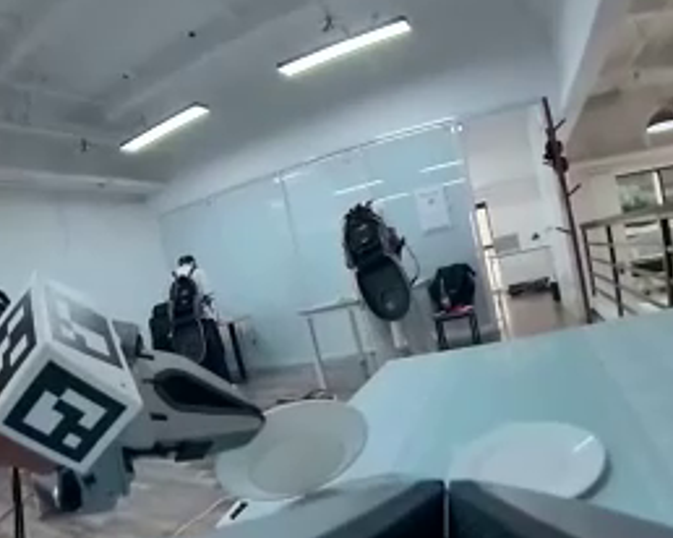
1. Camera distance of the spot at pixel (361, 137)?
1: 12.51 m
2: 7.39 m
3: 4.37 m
3
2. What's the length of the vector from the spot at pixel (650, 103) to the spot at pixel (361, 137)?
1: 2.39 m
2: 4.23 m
2
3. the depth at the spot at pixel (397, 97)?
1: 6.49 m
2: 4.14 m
2
